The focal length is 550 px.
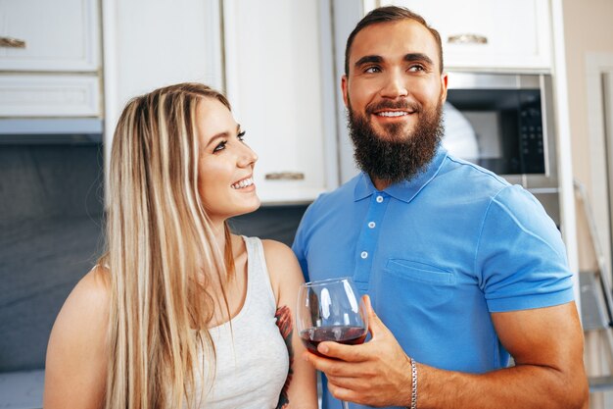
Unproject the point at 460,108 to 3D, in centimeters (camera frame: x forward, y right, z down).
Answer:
(210, 59, -36)

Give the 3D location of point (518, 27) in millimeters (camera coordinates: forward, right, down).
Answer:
(2182, 836, -695)

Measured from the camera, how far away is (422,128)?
1317 millimetres

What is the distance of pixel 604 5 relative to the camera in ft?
9.96

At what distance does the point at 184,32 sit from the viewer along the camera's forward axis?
224cm

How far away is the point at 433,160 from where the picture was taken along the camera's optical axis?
1329 millimetres

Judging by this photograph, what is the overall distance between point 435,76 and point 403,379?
72cm

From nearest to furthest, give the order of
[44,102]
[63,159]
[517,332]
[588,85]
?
[517,332], [44,102], [63,159], [588,85]

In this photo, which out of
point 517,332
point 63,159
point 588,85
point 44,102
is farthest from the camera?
point 588,85

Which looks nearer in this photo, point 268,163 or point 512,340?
point 512,340

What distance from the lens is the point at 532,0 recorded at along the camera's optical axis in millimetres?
2184

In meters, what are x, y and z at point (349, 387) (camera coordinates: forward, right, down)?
(0.95, 0.07, 0.31)

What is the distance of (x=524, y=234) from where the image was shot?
1.11 metres

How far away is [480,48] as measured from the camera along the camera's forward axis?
2.15m

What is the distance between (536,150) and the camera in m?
2.14

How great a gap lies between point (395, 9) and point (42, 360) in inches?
81.7

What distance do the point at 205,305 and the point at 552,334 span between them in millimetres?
739

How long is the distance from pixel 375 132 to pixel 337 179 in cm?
101

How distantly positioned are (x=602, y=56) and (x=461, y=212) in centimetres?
238

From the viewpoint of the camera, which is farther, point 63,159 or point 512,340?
point 63,159

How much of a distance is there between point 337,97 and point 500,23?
27.7 inches

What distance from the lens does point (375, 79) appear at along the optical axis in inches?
52.9

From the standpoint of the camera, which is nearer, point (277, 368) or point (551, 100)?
point (277, 368)
